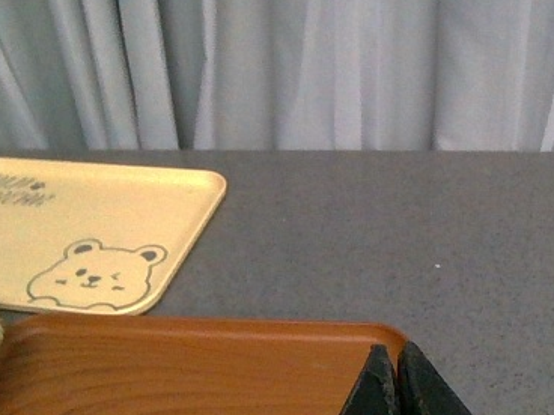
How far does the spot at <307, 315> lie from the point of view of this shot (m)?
Depth: 0.460 m.

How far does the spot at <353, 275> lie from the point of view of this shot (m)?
Estimated at 0.495 m.

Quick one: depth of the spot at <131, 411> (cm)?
That's 39.3 cm.

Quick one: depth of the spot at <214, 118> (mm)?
Maybe 700 mm.

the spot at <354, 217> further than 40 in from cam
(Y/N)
N.

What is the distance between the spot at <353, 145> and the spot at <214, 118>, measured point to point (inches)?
~6.3 in

